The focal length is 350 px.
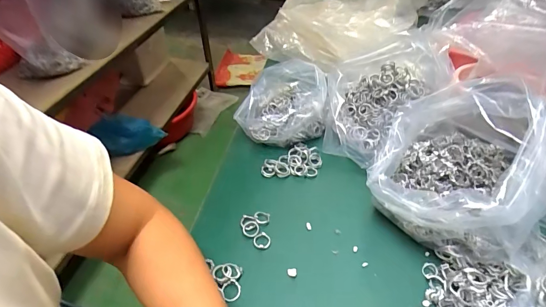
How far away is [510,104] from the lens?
388mm

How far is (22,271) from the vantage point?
217 millimetres

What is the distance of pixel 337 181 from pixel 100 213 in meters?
0.33

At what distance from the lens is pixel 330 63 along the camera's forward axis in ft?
2.39

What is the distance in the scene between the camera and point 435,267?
40.6 cm

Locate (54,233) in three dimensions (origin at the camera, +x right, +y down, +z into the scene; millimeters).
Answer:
(-156, 57, 257)

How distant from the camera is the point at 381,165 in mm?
415

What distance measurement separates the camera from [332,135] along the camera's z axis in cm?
58.3

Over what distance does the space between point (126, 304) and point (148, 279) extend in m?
0.24

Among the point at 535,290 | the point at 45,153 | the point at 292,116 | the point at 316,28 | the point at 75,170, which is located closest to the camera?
the point at 45,153

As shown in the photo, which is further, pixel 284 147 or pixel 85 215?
pixel 284 147

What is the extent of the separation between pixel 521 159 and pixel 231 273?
32.0 centimetres

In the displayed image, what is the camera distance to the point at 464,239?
395mm

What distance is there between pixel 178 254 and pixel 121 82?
5.000 ft

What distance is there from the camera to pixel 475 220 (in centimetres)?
33.0

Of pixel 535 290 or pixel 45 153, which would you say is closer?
pixel 45 153

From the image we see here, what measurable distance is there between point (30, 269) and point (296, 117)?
38.8 centimetres

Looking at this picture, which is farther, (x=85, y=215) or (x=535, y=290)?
(x=535, y=290)

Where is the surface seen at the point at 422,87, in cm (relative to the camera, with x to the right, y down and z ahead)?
(24.6, -10.9, 56.6)

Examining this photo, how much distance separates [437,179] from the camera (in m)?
0.43

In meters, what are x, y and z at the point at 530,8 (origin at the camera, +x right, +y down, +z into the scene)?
(0.456, -0.257, 0.603)

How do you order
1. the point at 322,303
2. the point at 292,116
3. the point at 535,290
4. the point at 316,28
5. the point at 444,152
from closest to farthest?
the point at 535,290 → the point at 322,303 → the point at 444,152 → the point at 292,116 → the point at 316,28

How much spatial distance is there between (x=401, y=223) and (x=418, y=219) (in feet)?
0.22
